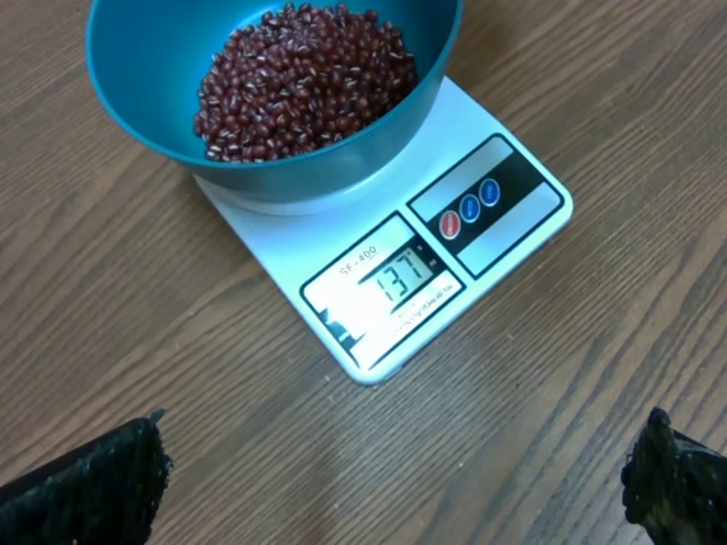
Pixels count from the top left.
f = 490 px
Please tell me the depth of the spot at pixel <662, 465> as seen from the camera. Use millimeters.
Answer:
83
Relative to the camera, is the spot at pixel <565, 203> nearer than the spot at pixel <31, 165>?
Answer:
Yes
How much distance separates the camera from the spot at pixel <461, 235>? Use millimeters.
Answer:
256
how far away is the spot at pixel <41, 162> from the spot at pixel <31, 165>
Use millimeters.
Answer:
8
Seen from the camera, which is farther off, the spot at pixel <576, 67> or the spot at pixel <93, 97>?
Answer:
spot at pixel <93, 97>
Give me the depth of the spot at pixel <41, 162>. Use millimeters.
Answer:
339
